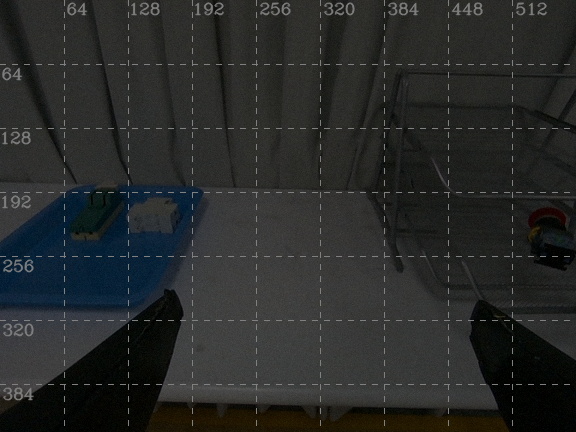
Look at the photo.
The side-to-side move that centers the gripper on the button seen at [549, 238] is 28.1 centimeters right.
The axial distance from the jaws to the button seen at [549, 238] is 25.3 centimeters.
